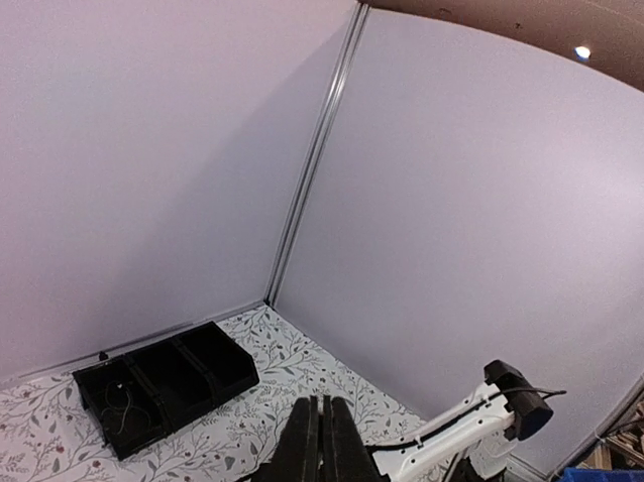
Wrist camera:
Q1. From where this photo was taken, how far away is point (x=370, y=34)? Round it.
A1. roughly 79cm

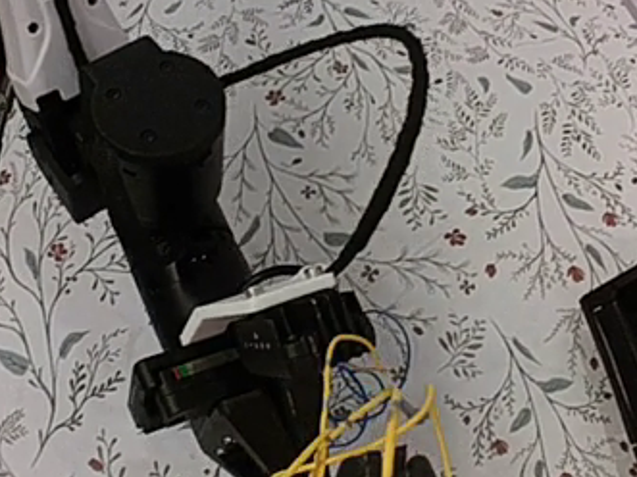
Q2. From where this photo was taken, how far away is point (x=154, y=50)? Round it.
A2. roughly 27cm

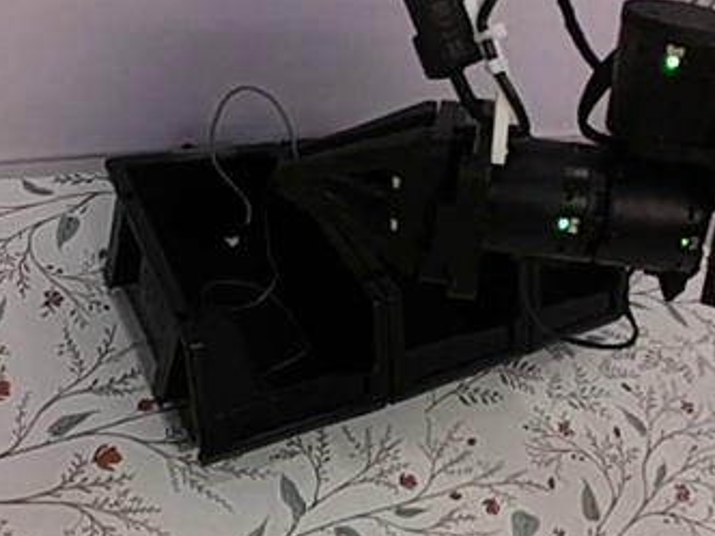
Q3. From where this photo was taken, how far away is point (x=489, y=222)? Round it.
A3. roughly 32cm

